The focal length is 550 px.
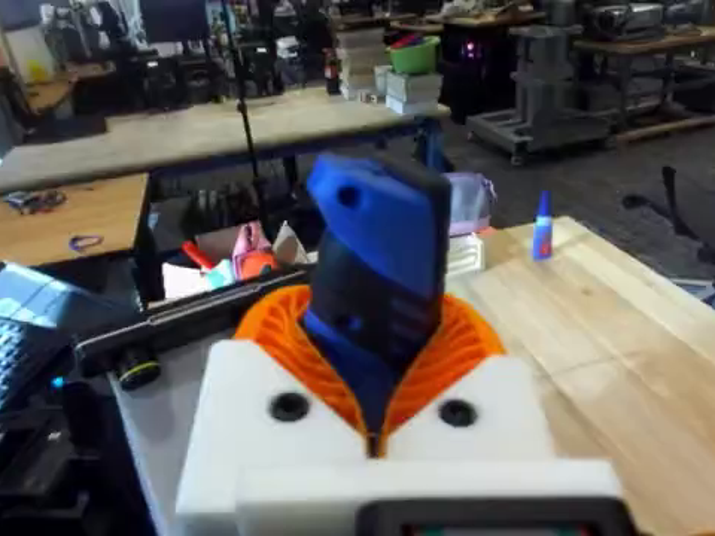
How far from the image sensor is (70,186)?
172.1cm

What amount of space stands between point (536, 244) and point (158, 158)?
1480mm

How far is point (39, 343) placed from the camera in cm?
73.9

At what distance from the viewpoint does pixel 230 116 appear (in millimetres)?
2389

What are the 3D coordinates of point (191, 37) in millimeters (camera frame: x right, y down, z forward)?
(-1096, -1520, 3578)

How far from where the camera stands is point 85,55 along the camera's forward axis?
3.86m

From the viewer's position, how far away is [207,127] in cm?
225.8

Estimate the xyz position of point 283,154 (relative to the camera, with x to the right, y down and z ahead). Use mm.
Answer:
(-286, -443, 2110)

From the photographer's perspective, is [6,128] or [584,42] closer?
[6,128]

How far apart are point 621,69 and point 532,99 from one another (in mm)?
696

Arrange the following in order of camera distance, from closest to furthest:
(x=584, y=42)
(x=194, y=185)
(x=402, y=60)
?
(x=402, y=60) → (x=194, y=185) → (x=584, y=42)

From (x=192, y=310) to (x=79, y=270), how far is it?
3.704ft

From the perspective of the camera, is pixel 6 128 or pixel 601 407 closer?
pixel 601 407

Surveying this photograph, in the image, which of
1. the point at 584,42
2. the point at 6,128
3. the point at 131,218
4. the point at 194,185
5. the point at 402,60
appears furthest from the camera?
the point at 584,42

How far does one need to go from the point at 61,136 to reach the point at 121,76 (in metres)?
1.30

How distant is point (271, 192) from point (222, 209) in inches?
10.84

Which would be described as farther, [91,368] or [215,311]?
[215,311]

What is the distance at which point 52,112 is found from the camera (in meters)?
3.11

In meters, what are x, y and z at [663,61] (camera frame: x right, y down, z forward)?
(2.471, -1.670, 4.356)

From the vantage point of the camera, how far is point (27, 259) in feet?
4.17

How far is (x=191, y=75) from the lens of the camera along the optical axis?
3.40m

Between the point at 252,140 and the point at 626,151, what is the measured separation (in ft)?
9.28

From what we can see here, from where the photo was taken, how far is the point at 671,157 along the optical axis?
11.764ft
